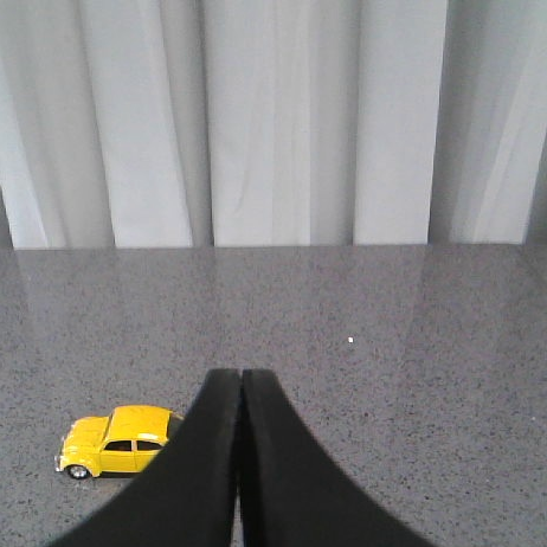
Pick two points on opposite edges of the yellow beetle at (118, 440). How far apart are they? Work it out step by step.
True size ≈ 4.5 cm
Edges: (115, 409), (122, 471)
Size in pixels = √((122 - 115)² + (471 - 409)²) = 62 px
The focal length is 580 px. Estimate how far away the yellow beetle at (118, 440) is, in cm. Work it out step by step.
Distance = focal length · true size / size in pixels = 580 · 4.5 / 62 = 42.1 cm
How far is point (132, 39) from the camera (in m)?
0.640
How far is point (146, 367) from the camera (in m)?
0.553
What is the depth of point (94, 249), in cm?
77.4
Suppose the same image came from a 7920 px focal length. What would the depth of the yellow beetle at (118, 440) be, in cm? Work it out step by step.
Distance = focal length · true size / size in pixels = 7920 · 4.5 / 62 = 574.8 cm
